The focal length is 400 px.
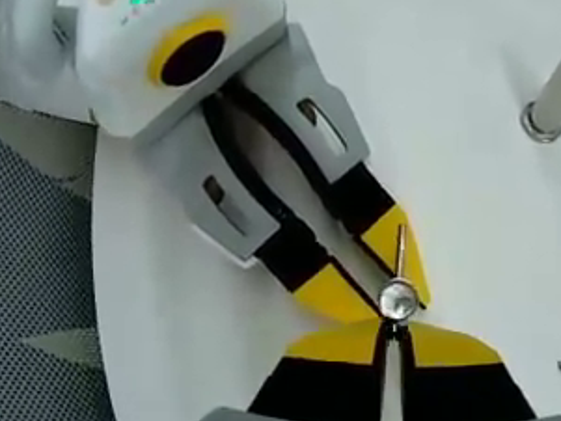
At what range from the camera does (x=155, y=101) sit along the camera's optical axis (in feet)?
0.371

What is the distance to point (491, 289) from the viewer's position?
6.53 inches

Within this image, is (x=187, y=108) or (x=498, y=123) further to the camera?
(x=498, y=123)

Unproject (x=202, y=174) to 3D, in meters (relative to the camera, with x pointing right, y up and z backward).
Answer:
(-0.031, 0.013, -0.152)

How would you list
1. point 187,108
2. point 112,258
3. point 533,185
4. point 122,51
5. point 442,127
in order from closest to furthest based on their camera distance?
1. point 122,51
2. point 187,108
3. point 533,185
4. point 442,127
5. point 112,258

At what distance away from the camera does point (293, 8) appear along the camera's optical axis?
245 millimetres

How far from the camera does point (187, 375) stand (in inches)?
7.58

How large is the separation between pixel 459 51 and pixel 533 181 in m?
0.093

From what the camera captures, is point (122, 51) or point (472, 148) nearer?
point (122, 51)

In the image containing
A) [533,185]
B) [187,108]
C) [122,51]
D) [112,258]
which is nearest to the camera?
[122,51]

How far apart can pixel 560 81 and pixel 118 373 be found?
279mm

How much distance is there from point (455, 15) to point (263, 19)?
0.170 meters

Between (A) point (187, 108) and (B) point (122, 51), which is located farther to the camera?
(A) point (187, 108)

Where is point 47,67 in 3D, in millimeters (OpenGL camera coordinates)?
(-74, 38, -99)

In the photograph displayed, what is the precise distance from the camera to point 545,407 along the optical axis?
14.2cm

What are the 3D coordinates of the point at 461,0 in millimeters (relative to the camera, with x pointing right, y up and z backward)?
(116, 140, -215)

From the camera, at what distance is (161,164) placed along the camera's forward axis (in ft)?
0.497

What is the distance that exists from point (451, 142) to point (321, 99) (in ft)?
0.281

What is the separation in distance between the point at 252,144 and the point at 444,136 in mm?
106

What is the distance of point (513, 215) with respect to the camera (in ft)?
0.564

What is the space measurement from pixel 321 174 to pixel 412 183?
0.063 meters

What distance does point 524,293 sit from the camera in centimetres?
16.0

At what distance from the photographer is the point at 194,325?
0.199m
